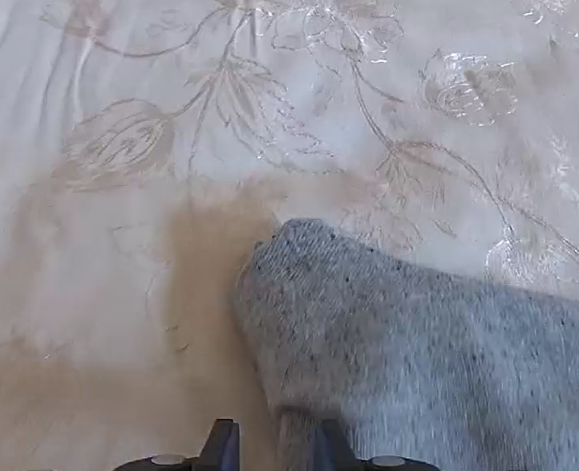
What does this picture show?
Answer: A piece of grey speckled fabric lies on a pale, shiny cloth with a floral pattern, with the dark tips of a gripper at the bottom edge.
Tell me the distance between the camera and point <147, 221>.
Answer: Roughly 19.8 centimetres from the viewpoint.
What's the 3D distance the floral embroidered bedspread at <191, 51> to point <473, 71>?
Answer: 12.8 centimetres
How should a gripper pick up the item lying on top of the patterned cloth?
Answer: Pinch a fold of it gently and lift slowly, taking care not to catch the cloth underneath.
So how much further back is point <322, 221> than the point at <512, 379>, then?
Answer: Roughly 4.2 centimetres farther from the camera.
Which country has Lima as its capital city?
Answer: Lima is the capital of Peru.
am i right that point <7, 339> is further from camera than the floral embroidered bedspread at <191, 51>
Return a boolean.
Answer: False
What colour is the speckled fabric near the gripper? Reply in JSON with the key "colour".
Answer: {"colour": "grey"}
